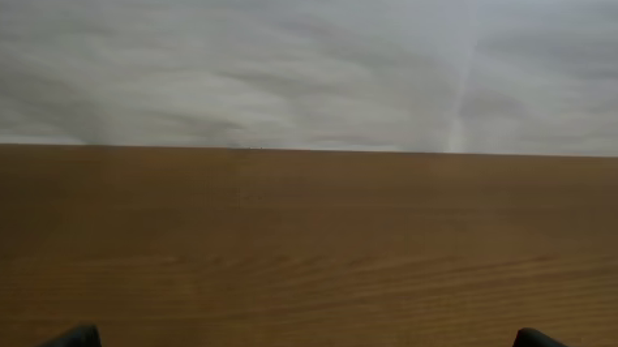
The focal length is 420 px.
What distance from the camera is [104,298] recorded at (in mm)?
351

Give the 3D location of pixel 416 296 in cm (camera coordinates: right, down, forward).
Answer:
(9.5, 10.9, 37.0)

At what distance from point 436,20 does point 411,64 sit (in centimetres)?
6.4

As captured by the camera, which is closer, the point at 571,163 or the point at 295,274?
the point at 295,274

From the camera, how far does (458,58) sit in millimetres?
608

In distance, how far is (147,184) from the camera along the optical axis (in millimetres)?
532

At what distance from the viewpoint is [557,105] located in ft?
2.123

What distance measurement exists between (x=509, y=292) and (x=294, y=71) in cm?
39.4

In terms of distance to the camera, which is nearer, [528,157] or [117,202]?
[117,202]

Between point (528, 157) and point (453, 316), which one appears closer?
point (453, 316)

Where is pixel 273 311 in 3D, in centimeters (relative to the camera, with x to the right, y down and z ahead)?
(-3.0, 11.5, 34.7)

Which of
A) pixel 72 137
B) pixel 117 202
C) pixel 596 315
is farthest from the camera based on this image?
pixel 72 137

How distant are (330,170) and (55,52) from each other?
40.9 centimetres

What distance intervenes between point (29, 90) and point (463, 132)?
0.640 meters

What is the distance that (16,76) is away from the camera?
1.921 ft

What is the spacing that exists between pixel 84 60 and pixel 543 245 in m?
0.620

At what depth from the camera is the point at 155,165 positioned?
1.916ft

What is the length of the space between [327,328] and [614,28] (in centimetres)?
58.6

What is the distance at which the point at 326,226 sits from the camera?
18.32 inches

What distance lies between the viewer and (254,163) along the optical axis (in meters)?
0.603

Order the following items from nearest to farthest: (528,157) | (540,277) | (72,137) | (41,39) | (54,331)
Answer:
(54,331)
(540,277)
(41,39)
(72,137)
(528,157)

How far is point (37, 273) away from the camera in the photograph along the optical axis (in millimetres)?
375

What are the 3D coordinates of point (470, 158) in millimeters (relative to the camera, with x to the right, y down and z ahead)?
(246, -22, 653)
